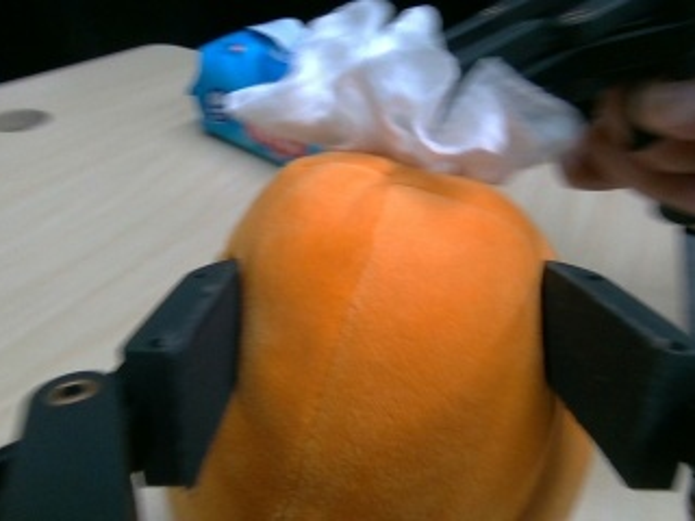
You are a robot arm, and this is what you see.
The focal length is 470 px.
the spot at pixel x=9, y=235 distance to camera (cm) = 28.2
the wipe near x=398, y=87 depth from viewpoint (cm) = 11.1
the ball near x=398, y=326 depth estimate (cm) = 8.4
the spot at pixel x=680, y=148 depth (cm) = 15.5
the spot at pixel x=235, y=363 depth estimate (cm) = 8.9
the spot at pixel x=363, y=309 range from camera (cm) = 8.7
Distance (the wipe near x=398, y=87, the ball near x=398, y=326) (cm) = 5.9
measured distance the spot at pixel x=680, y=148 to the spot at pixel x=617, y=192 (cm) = 24.3
